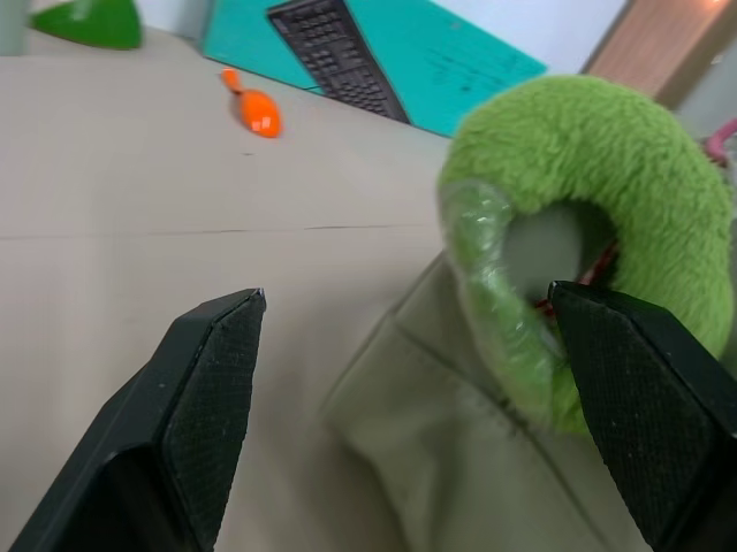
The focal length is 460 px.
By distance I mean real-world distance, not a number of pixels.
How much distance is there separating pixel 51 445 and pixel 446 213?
13.5cm

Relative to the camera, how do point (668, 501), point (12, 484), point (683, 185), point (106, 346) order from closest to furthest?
1. point (668, 501)
2. point (683, 185)
3. point (12, 484)
4. point (106, 346)

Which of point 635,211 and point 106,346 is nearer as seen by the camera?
point 635,211

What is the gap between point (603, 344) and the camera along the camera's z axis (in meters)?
0.080

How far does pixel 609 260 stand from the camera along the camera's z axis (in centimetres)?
9.8

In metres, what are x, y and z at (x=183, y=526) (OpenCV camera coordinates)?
(-0.026, 0.035, 0.063)

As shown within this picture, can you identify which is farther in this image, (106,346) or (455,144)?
(106,346)

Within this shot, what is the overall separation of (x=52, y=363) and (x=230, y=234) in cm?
12.5

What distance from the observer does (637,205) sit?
0.091 m

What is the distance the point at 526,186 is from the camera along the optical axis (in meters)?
0.091

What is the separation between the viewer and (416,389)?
142mm

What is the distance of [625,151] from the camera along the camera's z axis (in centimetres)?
8.9

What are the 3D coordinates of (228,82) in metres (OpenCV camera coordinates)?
(-0.143, -0.203, 0.463)

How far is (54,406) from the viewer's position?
14.4 centimetres

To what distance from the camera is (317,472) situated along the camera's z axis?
163mm

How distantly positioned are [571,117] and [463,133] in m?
0.022

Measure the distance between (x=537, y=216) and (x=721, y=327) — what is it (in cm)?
4.4

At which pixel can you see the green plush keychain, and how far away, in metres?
(599, 220), 0.106 metres
